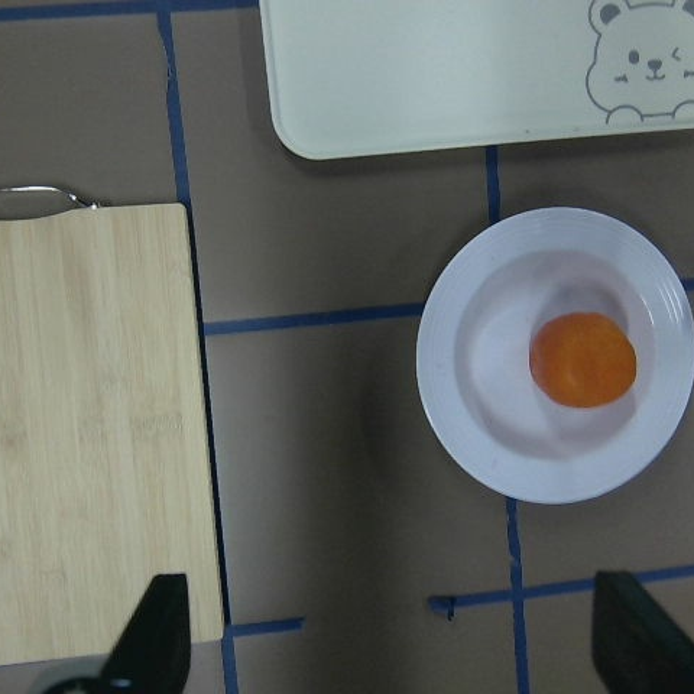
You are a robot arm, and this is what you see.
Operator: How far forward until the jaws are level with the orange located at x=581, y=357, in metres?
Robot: 0.321m.
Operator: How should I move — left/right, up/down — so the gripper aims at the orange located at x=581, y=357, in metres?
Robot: Right 0.161m and up 0.016m.
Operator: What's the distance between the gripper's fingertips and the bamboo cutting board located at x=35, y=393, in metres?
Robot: 0.417m.
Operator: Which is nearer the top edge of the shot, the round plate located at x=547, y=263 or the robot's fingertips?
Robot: The round plate located at x=547, y=263.
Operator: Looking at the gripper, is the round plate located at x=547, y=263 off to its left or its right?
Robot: Right.
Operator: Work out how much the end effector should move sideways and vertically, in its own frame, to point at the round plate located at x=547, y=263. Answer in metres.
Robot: Right 0.149m and up 0.083m.
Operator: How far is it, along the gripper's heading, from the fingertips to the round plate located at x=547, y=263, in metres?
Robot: 0.370m.
